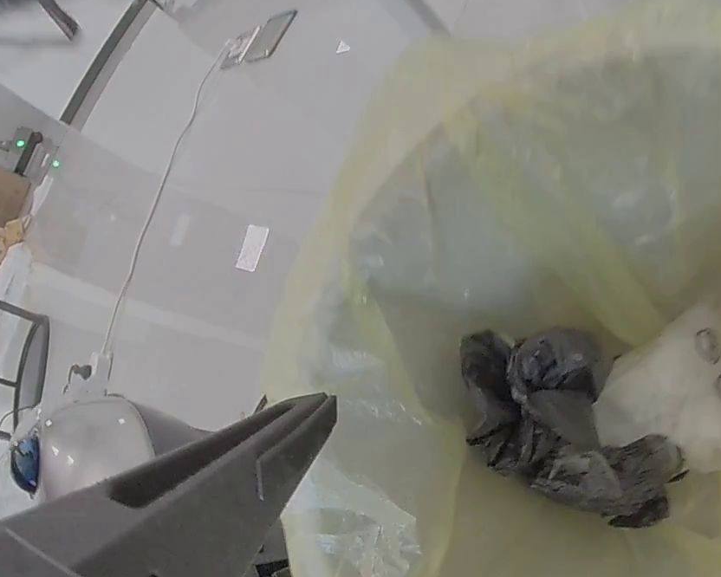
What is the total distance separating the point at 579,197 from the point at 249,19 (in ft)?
4.243

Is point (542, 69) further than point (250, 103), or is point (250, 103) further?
point (250, 103)

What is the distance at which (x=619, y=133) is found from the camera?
0.434 feet

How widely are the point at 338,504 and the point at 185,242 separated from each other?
825 mm

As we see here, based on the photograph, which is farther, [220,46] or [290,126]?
[220,46]

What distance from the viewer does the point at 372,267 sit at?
171 millimetres

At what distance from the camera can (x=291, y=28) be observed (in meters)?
0.926

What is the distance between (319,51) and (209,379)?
0.585 meters

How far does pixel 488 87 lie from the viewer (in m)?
0.138

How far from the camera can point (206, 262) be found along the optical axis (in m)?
0.808

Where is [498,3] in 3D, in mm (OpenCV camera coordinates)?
(162, -377, 502)

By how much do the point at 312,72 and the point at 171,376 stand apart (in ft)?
1.871

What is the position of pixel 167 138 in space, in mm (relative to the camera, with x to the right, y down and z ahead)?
(-545, -374, 1220)

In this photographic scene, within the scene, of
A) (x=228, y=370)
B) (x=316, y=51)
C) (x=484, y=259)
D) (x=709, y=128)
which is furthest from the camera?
(x=316, y=51)

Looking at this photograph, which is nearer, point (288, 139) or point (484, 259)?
point (484, 259)

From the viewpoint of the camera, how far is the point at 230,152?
888 mm

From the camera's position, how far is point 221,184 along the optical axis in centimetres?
86.9

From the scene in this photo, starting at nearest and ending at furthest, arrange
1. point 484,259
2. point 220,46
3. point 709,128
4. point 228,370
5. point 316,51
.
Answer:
1. point 709,128
2. point 484,259
3. point 228,370
4. point 316,51
5. point 220,46

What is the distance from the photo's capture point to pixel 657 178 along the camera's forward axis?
0.142m

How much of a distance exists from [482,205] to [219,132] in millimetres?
924

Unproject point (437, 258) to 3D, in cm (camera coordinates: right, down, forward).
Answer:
(2.9, -1.1, 17.8)

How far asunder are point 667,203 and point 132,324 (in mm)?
1034

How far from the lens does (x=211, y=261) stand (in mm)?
794
